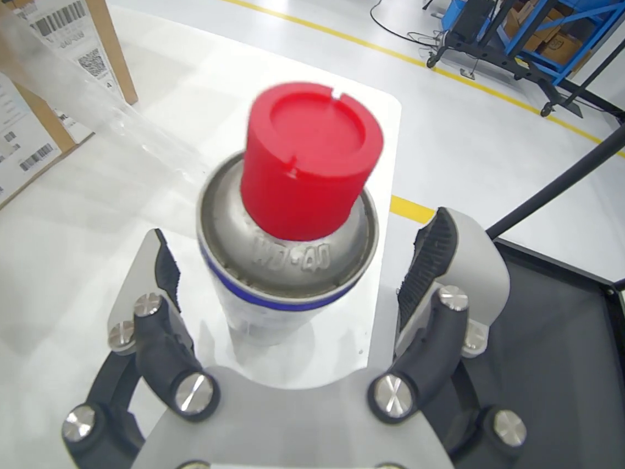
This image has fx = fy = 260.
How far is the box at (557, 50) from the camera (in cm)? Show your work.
Actual span ≈ 24.3 cm
Endpoints: (550, 60), (570, 36)
Apparent span = √((570 − 550)² + (60 − 36)²) = 31 px
Distance = focal length × actual span ÷ apparent span = 260 × 24.3 ÷ 31 = 203.8 cm
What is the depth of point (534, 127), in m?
1.736
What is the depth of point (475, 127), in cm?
157.9
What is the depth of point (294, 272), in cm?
7.8
